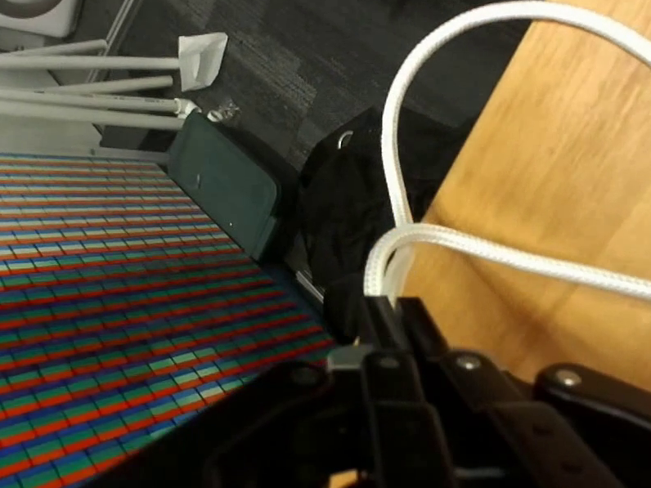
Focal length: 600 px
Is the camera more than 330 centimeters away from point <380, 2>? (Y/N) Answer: N.
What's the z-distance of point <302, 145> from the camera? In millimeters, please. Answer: 1547 millimeters.
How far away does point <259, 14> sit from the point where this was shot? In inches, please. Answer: 63.2 inches.
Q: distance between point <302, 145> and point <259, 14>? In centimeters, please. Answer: 38.2 centimeters.
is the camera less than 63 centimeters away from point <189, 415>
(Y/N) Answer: N.
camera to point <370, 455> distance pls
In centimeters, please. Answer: 9.1 centimeters.
